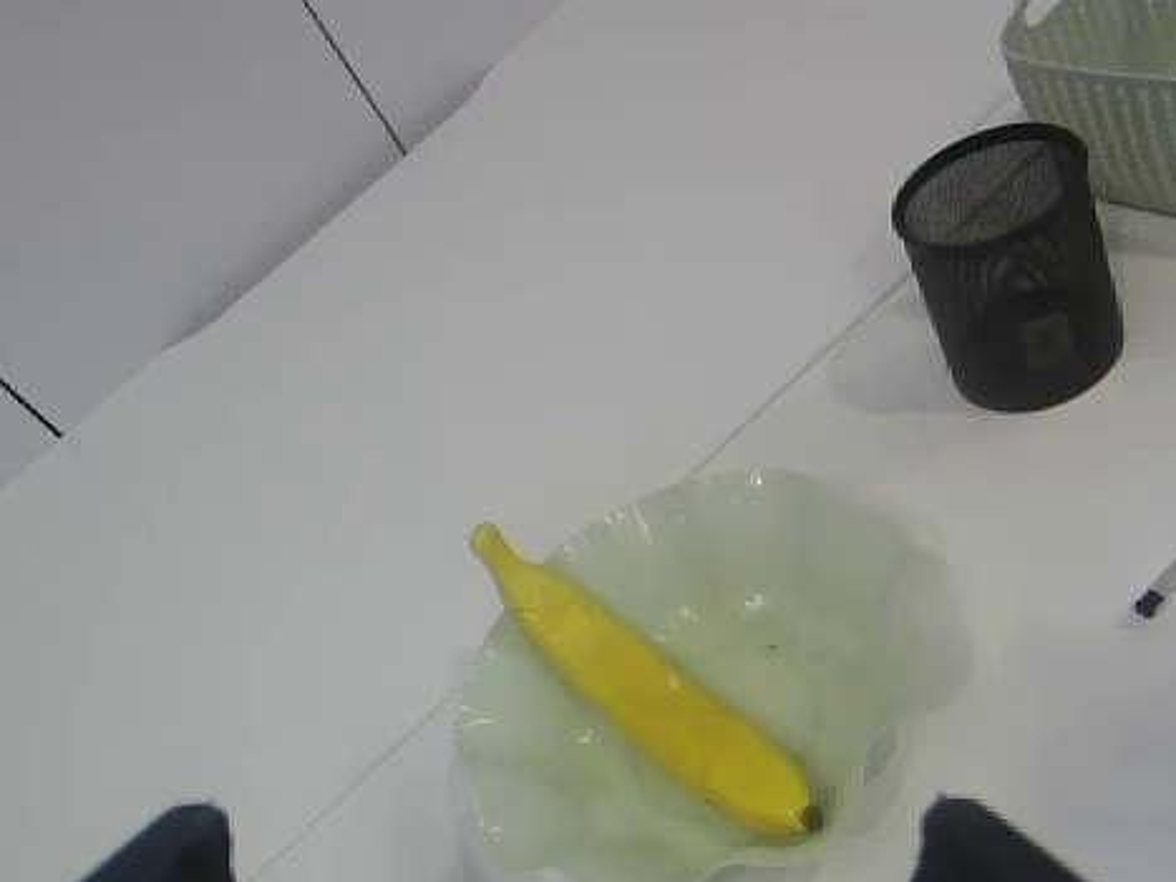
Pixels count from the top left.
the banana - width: 3.7 cm
